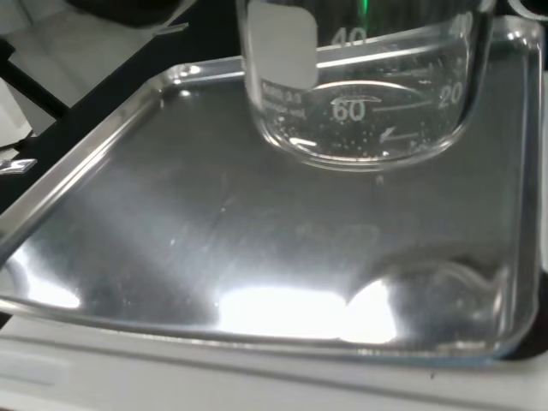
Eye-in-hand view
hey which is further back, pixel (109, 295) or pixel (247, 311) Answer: Pixel (109, 295).
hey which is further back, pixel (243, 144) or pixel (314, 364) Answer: Pixel (243, 144).
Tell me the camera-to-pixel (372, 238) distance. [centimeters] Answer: 14.7 centimeters.
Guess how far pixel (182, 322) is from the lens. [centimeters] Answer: 14.6 centimeters.
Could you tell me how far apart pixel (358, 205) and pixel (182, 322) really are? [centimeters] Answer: 6.2 centimeters.
